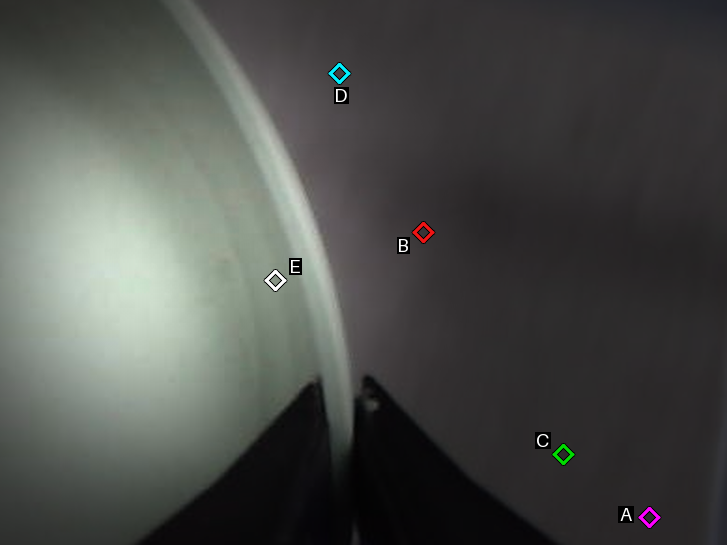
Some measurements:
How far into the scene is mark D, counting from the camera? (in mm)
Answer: 674 millimetres
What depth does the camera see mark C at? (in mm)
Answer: 435 millimetres
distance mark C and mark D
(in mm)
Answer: 367 millimetres
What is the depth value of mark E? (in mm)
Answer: 137 millimetres
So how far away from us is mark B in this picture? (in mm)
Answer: 545 millimetres
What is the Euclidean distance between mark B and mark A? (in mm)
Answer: 217 millimetres
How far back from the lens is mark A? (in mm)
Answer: 415 millimetres
